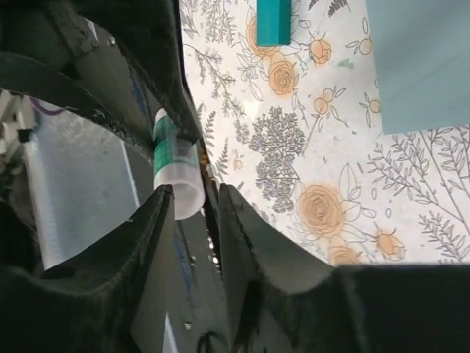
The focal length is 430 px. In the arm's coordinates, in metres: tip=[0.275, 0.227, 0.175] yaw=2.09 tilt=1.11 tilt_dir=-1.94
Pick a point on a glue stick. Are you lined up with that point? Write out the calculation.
Glue stick: pixel (174, 159)
Where the gripper would land if it went straight down: (421, 151)
Offset right in the image ≈ -0.026 m
Offset up in the image ≈ 0.008 m
Image right, in the arm's axes = (cos(yaw), sin(yaw)) = (cos(2.09), sin(2.09)) = (-0.496, 0.868)
Image up, in the arm's axes = (-sin(yaw), cos(yaw)) = (-0.868, -0.496)
Move = offset right · image right + offset up · image up = -0.026 · (-0.496, 0.868) + 0.008 · (-0.868, -0.496) = (0.006, -0.027) m
Target = tip + move = (0.275, 0.227) + (0.006, -0.027) = (0.281, 0.200) m
Length of the move = √(0.006² + (-0.027)²) = 0.028 m
Lined up (within 0.02 m)? 0.028 ≥ 0.02, so no
